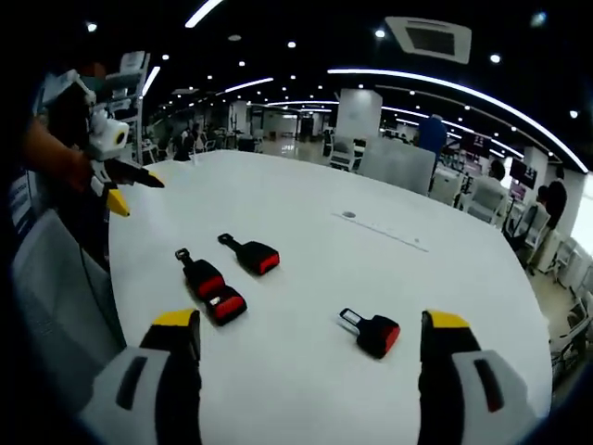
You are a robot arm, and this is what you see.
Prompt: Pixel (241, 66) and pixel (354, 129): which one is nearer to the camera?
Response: Pixel (241, 66)

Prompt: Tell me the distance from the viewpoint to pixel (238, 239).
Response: 1.3 ft

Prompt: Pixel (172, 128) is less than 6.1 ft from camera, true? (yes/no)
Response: No

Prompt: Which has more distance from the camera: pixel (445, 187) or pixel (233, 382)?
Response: Pixel (445, 187)

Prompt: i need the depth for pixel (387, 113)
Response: 16.6 ft

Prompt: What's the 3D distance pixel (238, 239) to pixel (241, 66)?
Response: 18.0 ft

